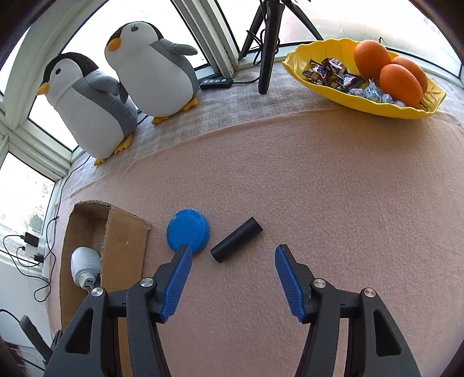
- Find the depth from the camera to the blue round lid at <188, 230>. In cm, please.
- 17.9 cm.
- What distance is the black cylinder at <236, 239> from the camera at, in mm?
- 158 mm.
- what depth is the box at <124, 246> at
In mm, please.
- 169 mm.
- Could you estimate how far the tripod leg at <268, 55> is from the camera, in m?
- 0.191 m.
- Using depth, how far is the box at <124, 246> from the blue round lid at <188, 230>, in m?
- 0.078 m.
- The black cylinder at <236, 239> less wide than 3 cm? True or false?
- True.
